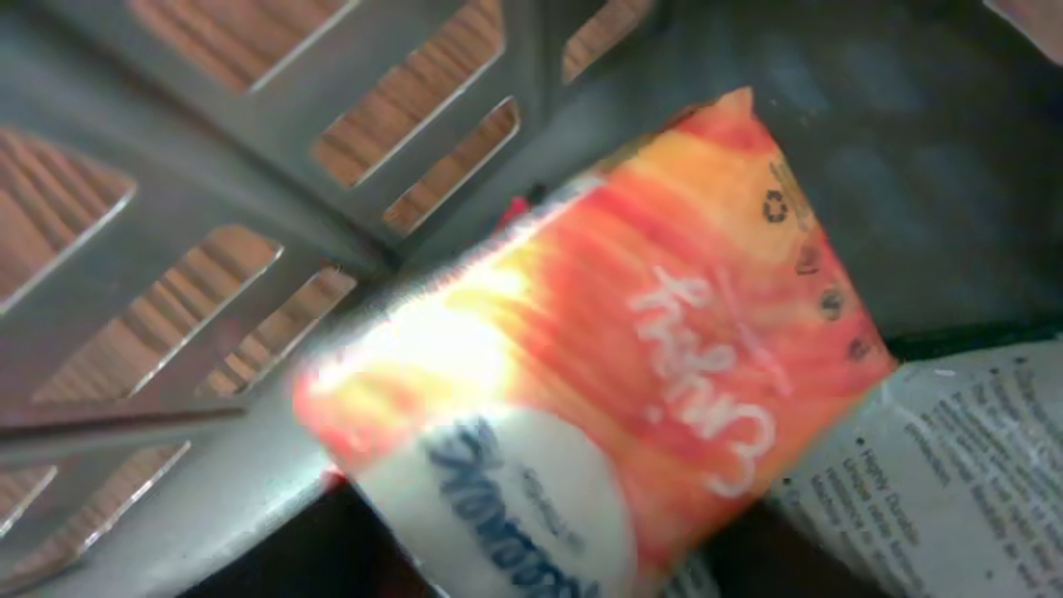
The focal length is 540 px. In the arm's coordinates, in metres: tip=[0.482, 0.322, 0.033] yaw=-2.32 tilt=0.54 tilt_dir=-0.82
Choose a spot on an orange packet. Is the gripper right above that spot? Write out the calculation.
Orange packet: at (615, 351)
Where the gripper would land: (529, 490)
Gap right in the image ≈ 0.008 m
Gap up in the image ≈ 0.025 m
Image right, in the arm's axes = (cos(yaw), sin(yaw)) = (cos(-2.32), sin(-2.32)) = (-0.681, -0.732)
Image up, in the arm's axes = (-sin(yaw), cos(yaw)) = (0.732, -0.681)
Move = gap right × image right + gap up × image up = 0.008 × (-0.681, -0.732) + 0.025 × (0.732, -0.681) = (0.013, -0.023) m
Goal = tip + move = (0.482, 0.322) + (0.013, -0.023) = (0.495, 0.299) m
Distance to move = √(0.013² + (-0.023)²) = 0.026 m
Lined up (within 0.02 m)? 0.026 ≥ 0.02, so no
